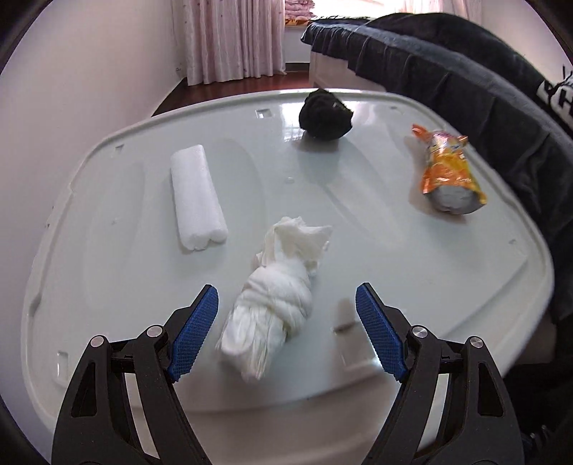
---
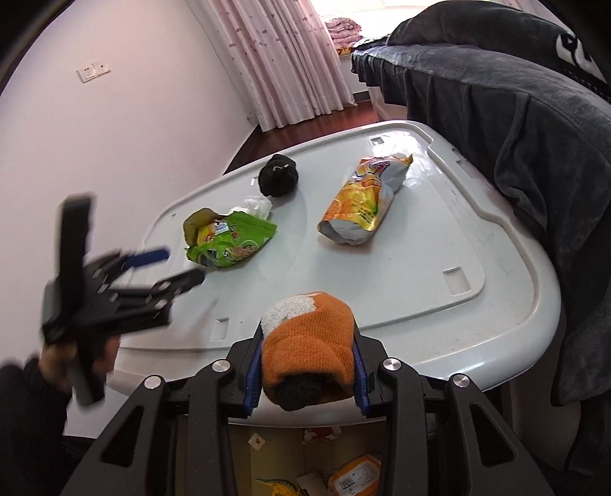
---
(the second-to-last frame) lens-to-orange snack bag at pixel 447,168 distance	156 mm
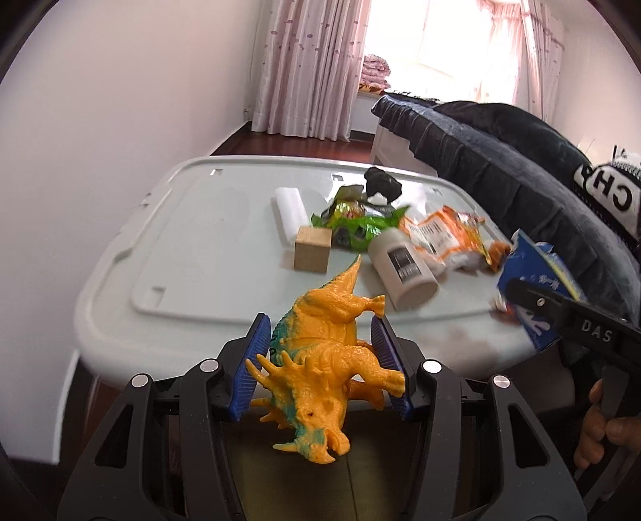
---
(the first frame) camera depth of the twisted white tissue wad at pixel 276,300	103 mm
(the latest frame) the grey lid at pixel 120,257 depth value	223 mm
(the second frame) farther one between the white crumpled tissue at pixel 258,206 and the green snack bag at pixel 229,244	the white crumpled tissue
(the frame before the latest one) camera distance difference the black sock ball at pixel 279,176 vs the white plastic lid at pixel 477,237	124 mm
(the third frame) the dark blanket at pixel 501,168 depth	394 mm
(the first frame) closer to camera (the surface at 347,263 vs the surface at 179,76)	the surface at 347,263
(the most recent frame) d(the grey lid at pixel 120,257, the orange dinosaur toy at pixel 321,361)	283 mm
